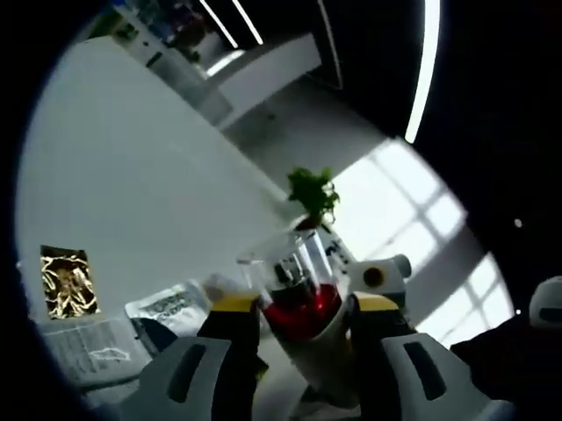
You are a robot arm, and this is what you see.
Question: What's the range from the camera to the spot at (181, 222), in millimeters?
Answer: The depth is 257 mm.

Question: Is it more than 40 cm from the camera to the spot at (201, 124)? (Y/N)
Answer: Y

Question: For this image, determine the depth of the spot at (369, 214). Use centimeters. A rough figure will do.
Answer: Roughly 229 cm from the viewpoint.

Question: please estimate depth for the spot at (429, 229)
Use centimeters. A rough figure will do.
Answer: The camera is 202 cm from the spot at (429, 229).

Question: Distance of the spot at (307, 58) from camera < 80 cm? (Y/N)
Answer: N

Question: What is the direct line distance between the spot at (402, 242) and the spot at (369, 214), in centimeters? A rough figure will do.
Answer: About 58 cm, straight-line.

